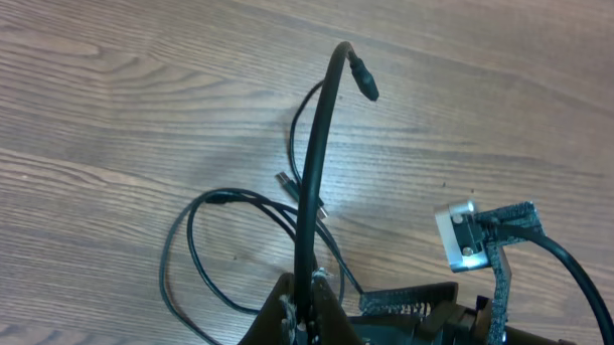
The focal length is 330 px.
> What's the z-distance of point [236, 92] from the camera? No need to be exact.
Roughly 36 cm
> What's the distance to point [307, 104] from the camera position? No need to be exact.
Roughly 37 cm
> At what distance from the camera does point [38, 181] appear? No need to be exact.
Roughly 32 cm
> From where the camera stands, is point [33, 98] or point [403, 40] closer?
Point [33, 98]
